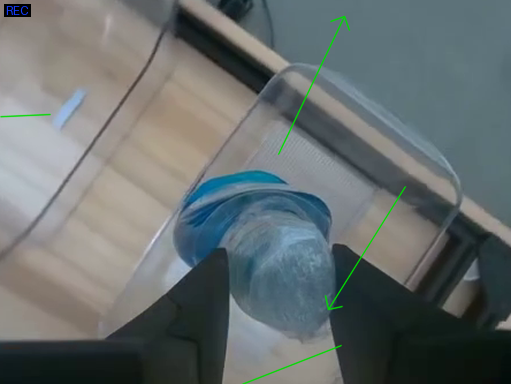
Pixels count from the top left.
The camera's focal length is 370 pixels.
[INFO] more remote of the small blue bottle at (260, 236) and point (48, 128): point (48, 128)
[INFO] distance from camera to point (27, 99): 324 mm
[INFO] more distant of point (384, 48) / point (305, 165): point (384, 48)
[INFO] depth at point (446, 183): 363 mm
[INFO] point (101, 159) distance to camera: 332 mm
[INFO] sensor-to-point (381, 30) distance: 1221 mm
